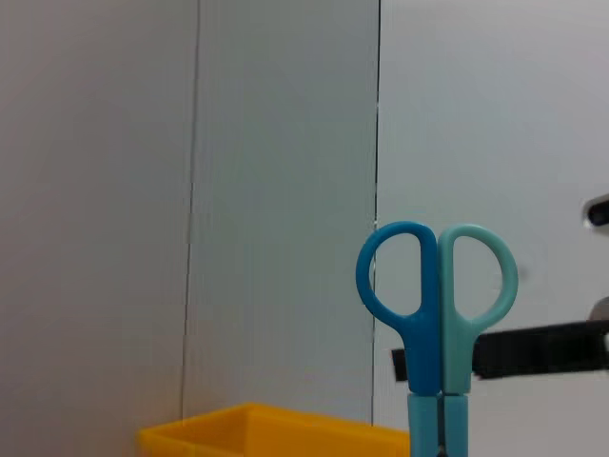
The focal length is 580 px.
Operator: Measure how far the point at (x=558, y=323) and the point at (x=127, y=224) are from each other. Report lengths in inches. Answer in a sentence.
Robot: The distance of the point at (x=558, y=323) from the point at (x=127, y=224) is about 21.8 inches.
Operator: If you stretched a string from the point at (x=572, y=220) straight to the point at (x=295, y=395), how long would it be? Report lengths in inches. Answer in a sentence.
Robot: Going straight from the point at (x=572, y=220) to the point at (x=295, y=395) covers 16.3 inches.
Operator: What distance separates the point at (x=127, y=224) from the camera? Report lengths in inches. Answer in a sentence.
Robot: From the lens, the point at (x=127, y=224) is about 18.2 inches away.
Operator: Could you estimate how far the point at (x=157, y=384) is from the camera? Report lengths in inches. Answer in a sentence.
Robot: The point at (x=157, y=384) is at a depth of 19.1 inches.
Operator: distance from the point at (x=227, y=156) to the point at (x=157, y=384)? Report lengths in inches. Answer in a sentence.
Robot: The distance from the point at (x=227, y=156) to the point at (x=157, y=384) is 8.9 inches.
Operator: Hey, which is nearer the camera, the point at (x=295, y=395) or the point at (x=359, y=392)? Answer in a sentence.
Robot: In the comparison between the point at (x=295, y=395) and the point at (x=359, y=392), the closer to the camera is the point at (x=295, y=395).
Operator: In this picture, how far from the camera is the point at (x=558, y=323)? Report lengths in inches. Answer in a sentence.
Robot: Relative to the camera, the point at (x=558, y=323) sits at a depth of 29.1 inches.
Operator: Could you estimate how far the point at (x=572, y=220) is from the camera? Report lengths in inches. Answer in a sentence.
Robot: The point at (x=572, y=220) appears at a camera distance of 29.3 inches.
